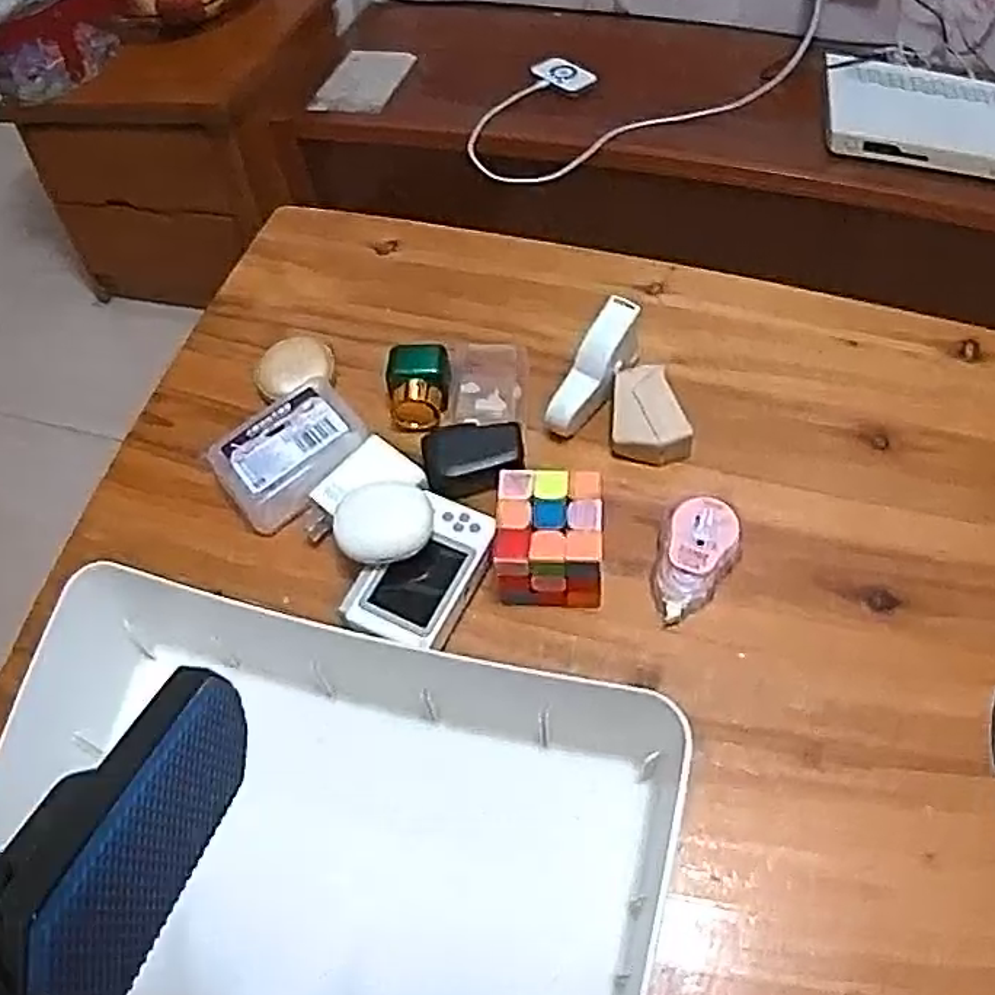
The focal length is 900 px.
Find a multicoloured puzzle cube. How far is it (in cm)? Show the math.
Location: (547, 511)
Edge pixels: (548, 470), (548, 604)
Apparent span = 604 - 470 = 134 px
True span ≈ 6.9 cm
Distance from the camera = focal length · true span / apparent span = 900 · 6.9 / 134 = 46.3 cm
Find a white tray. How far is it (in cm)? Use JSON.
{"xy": [393, 989], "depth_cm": 34.1}
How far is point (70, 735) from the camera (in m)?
0.366
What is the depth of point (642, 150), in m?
1.176
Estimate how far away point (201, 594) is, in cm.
37.1
